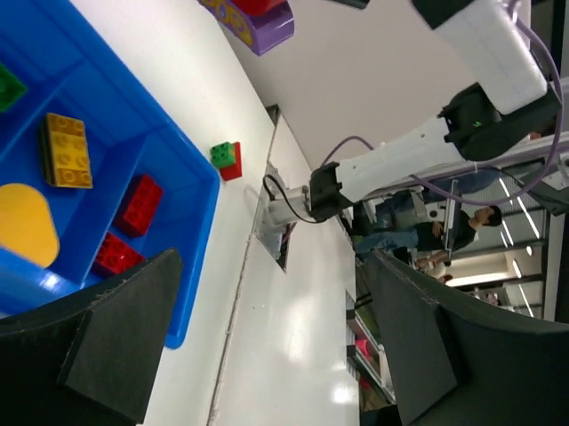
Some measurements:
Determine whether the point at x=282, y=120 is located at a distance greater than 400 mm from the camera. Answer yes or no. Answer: Yes.
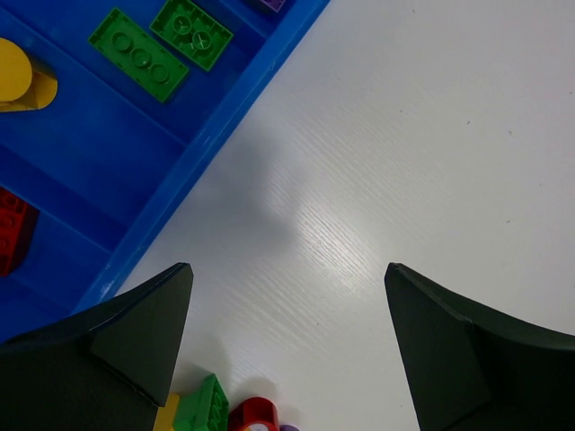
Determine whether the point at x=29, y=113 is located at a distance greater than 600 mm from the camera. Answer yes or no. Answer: No.
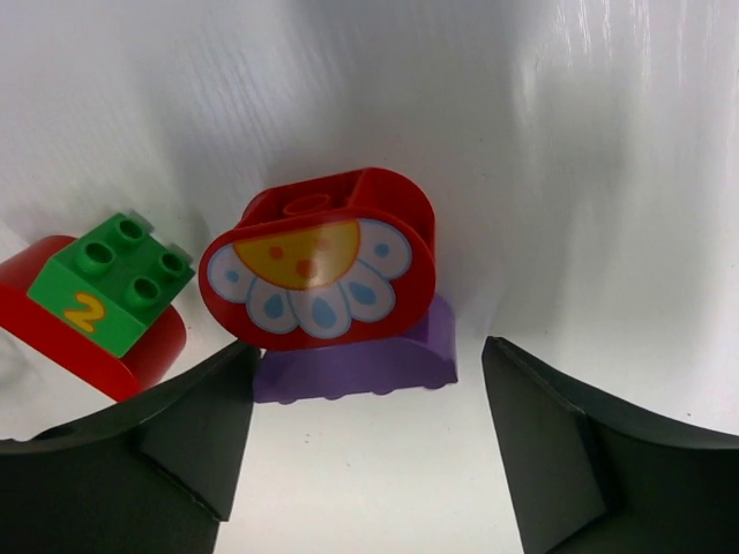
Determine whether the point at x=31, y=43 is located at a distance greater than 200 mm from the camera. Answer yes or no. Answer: No.
